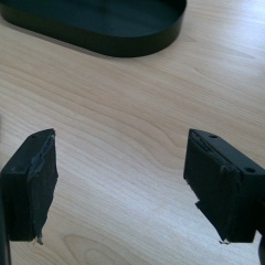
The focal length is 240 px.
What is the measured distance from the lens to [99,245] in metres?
0.181

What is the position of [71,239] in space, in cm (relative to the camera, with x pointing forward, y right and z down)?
(18.1, -4.8, 8.4)

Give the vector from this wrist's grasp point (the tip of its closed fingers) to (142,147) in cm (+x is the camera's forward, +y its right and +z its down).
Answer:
(11.8, 1.6, 0.8)

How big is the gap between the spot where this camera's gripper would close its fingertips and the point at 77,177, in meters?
0.111

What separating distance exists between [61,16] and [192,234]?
0.330 meters

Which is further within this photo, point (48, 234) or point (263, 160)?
point (263, 160)

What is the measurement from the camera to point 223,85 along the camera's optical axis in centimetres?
28.1

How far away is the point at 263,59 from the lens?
308 millimetres

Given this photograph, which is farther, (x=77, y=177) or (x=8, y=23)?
(x=8, y=23)

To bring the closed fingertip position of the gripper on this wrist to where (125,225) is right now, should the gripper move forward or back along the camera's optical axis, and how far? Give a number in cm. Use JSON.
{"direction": "forward", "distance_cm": 7.8}

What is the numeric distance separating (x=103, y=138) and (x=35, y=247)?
4.35 inches

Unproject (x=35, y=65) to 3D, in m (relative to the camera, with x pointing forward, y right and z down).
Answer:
(0.285, -0.120, -0.083)

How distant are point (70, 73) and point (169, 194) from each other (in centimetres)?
17.7

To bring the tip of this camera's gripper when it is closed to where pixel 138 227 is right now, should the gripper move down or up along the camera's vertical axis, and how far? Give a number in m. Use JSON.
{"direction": "down", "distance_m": 0.068}

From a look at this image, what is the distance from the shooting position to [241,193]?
0.074 m

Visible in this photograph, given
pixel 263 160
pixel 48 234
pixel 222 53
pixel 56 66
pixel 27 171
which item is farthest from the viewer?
pixel 222 53

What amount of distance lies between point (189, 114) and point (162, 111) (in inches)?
1.06

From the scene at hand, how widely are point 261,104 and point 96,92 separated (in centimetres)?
17.3

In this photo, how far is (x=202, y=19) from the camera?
35.0cm

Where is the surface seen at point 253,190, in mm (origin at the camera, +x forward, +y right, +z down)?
(74, 34, 17)

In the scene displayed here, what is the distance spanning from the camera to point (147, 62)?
0.296 metres

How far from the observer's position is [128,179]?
0.696ft

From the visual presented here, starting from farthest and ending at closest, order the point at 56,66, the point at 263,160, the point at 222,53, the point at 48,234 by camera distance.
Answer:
the point at 222,53 > the point at 56,66 > the point at 263,160 > the point at 48,234

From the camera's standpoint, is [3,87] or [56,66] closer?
[3,87]

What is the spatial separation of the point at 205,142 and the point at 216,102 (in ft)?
0.615

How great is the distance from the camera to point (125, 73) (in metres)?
0.284

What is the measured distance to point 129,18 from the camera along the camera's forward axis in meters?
0.344
